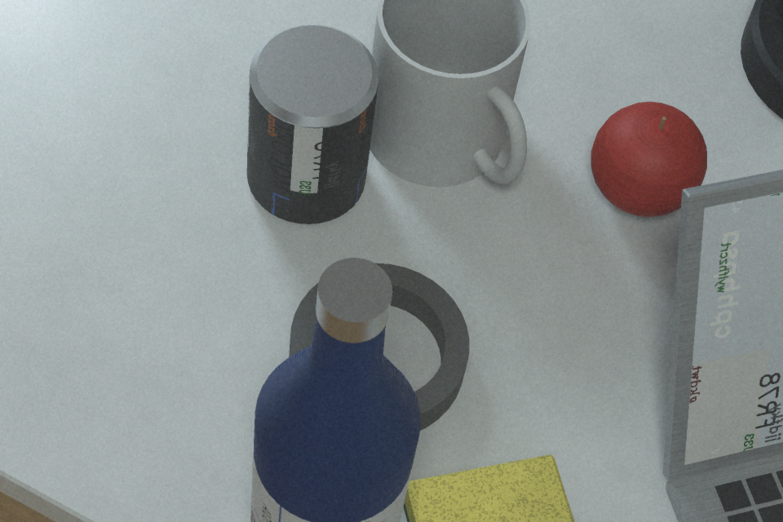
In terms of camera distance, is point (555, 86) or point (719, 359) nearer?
point (719, 359)

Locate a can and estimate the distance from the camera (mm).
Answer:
(310, 122), 973 mm

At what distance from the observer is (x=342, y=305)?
2.261 ft

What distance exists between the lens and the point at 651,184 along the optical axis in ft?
3.416

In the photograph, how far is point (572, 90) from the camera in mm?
1137

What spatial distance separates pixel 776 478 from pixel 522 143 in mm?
241

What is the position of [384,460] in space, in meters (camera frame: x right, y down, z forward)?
(-0.003, 0.089, 0.769)

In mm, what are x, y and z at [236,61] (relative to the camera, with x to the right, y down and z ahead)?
(-100, -130, 1126)

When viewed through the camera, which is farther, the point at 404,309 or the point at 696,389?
the point at 404,309

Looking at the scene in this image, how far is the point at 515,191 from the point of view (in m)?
1.091

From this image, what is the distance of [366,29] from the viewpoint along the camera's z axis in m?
1.149

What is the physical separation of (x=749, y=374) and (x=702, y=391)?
0.028 meters

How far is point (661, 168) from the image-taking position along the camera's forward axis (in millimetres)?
1038

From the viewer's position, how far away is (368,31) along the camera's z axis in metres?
1.148

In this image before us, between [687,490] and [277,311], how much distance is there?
261 millimetres

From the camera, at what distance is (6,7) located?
3.715 ft

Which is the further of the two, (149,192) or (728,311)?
(149,192)

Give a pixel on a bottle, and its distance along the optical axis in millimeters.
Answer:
(337,413), 745 millimeters

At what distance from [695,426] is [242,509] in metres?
0.256
